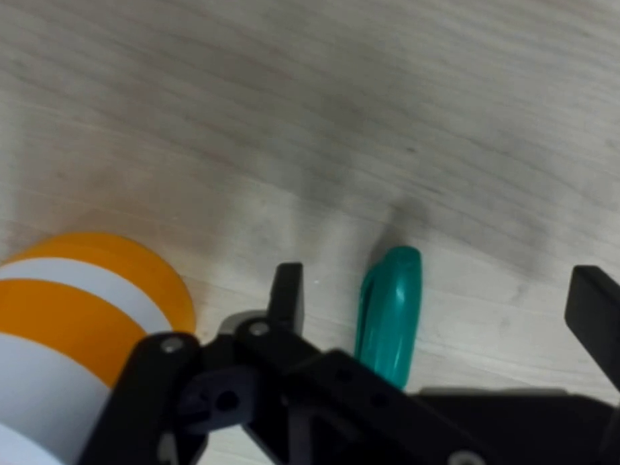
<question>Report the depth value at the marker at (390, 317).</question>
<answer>The depth is 15.7 centimetres.</answer>
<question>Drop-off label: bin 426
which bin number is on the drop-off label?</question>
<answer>The drop-off label says bin 426.</answer>
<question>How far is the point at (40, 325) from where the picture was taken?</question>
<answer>11.7 centimetres or so.</answer>
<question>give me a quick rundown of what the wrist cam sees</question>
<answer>A black gripper reaches in from the bottom and right over a pale wood-grain surface. A teal pen or marker with a clip lies near the middle, partly hidden by the gripper. A rounded orange and white object is at the left edge.</answer>
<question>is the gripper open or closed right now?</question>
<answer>Open, fingers spread apart</answer>
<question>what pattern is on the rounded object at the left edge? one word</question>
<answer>Stripes</answer>
